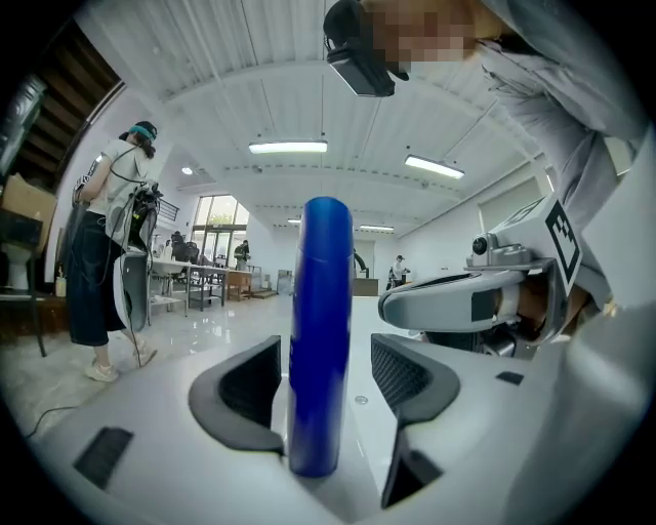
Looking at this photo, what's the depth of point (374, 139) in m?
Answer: 2.0
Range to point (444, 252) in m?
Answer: 3.7
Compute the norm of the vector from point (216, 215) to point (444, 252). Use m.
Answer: 7.1
